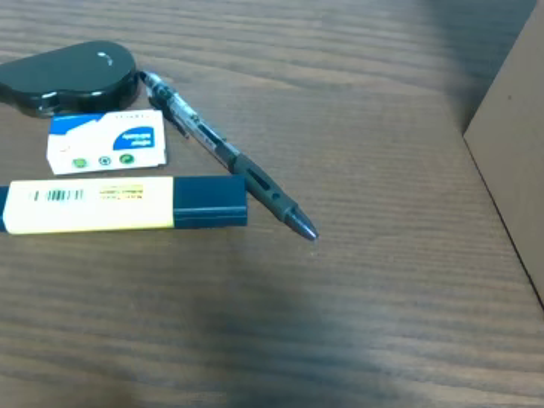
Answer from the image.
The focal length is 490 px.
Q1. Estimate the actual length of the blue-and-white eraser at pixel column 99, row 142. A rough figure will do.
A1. roughly 0.06 metres

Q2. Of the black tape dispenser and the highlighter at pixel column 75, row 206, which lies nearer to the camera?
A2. the highlighter

